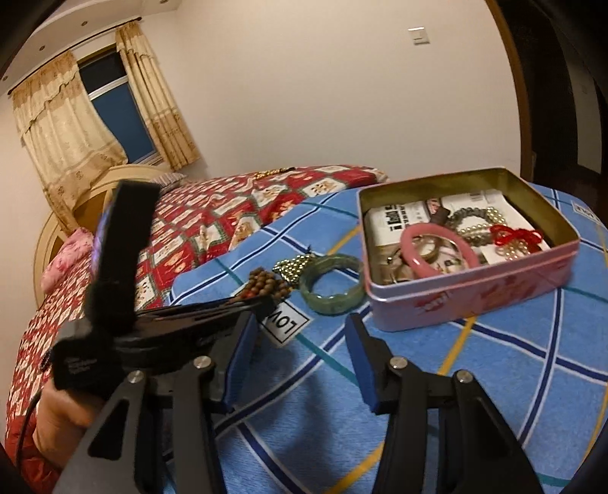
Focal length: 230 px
the tin at column 475, row 293 or the white label at column 285, row 323 in front: The tin
the spot at pixel column 192, row 215 vs the spot at pixel column 296, row 366 nearer: The spot at pixel column 296, row 366
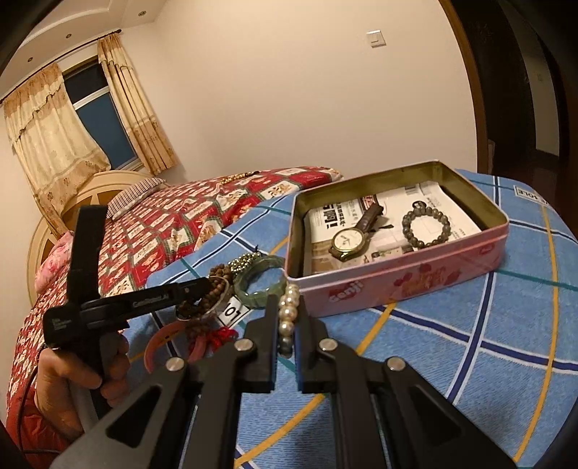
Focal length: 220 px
the spot at pixel column 315, row 288 or the spot at pixel column 244, row 314 in front: The spot at pixel column 315, row 288
the pink tin at column 408, row 276 vs the spot at pixel column 191, row 145 nearer: The pink tin at column 408, row 276
